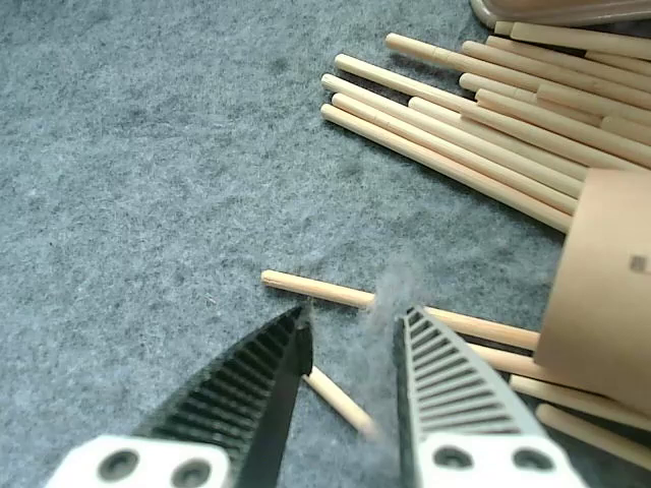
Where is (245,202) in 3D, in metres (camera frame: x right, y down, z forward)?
(-0.031, -0.016, 0.183)

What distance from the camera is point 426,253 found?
16.1 centimetres

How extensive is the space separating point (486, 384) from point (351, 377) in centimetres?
7.0

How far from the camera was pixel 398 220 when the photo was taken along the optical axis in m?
0.167

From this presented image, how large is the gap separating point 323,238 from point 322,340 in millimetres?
37

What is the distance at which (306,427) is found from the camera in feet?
0.501

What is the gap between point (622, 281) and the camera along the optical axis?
0.095 meters

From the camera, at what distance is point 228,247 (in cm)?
17.8

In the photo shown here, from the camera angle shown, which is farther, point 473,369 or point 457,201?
point 457,201

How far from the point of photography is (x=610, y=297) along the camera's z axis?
96mm

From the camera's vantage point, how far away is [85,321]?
183 millimetres

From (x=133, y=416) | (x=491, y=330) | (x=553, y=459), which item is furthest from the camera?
(x=133, y=416)

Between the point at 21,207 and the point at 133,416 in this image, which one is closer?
the point at 133,416

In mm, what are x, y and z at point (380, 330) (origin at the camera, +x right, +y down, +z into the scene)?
(19, 30, 157)

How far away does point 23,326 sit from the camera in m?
0.189

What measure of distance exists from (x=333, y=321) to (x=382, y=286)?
21 mm

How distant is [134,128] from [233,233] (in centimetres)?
7.4

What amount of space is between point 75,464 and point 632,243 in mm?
111

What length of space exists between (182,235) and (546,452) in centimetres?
15.0

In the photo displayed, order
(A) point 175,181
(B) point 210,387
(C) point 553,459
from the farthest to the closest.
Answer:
(A) point 175,181 → (B) point 210,387 → (C) point 553,459

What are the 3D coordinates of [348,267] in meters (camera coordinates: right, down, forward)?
(0.009, 0.009, 0.166)

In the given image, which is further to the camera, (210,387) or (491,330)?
(491,330)

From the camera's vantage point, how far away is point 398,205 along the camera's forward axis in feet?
0.553
